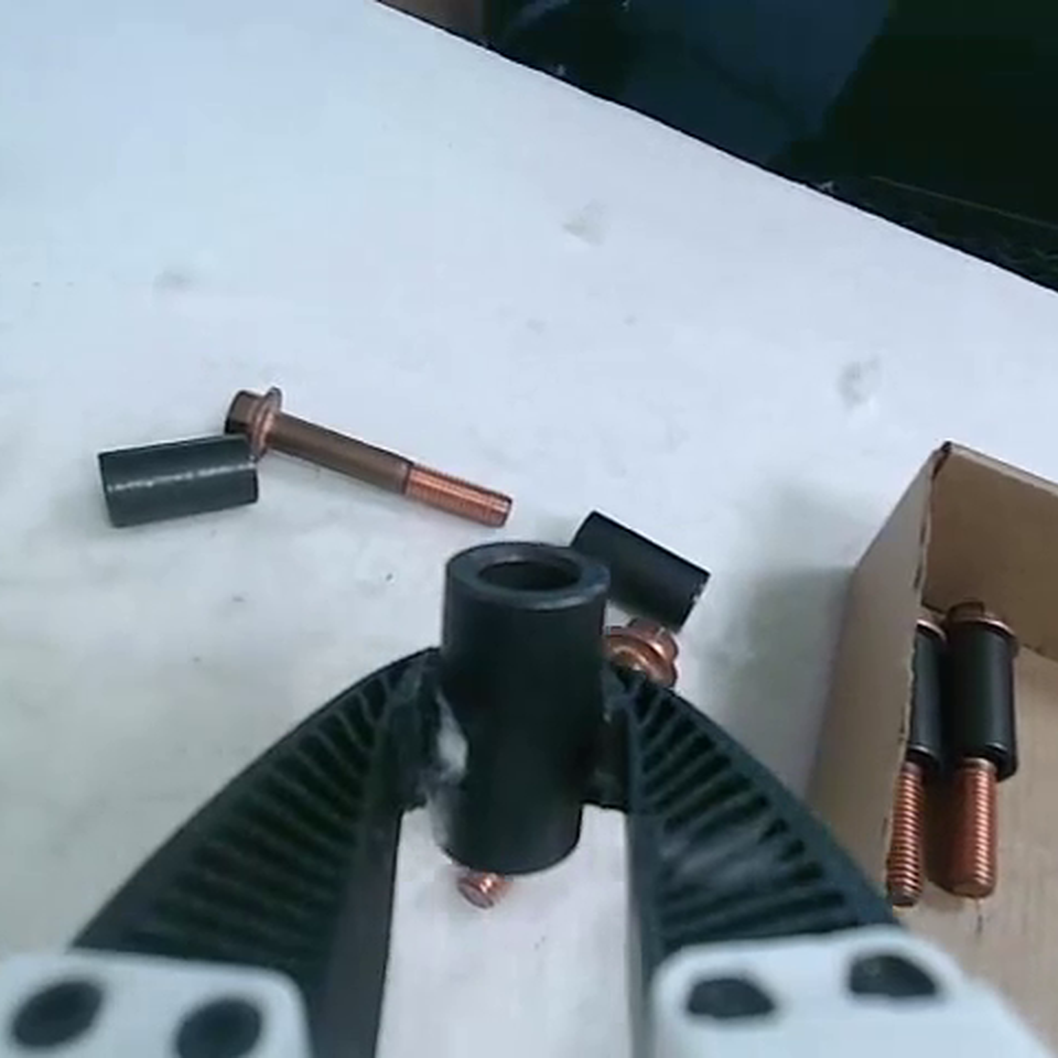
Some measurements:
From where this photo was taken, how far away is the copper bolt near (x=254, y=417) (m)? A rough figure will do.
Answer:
0.25 meters
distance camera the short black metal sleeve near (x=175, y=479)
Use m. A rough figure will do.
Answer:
0.23 meters
